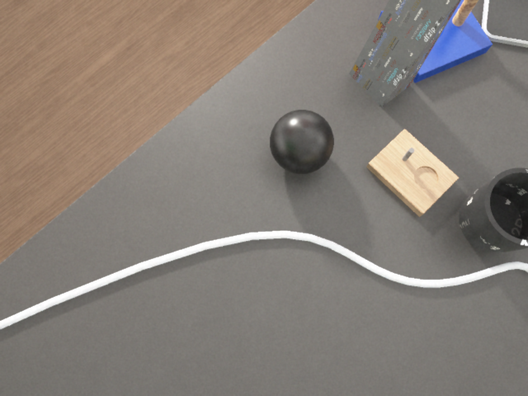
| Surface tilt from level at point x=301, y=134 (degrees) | 9 |
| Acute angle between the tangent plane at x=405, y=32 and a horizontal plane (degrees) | 76 |
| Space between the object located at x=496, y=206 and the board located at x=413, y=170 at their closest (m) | 0.017 |
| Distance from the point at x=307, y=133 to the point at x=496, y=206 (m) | 0.186 |
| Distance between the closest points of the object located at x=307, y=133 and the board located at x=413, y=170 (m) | 0.037 |
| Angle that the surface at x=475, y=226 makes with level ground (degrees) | 88 |
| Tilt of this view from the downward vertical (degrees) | 15 |
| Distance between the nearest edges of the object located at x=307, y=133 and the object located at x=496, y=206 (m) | 0.123 |
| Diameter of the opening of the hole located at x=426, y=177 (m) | 0.022 |
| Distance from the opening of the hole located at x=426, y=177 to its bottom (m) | 0.003 |
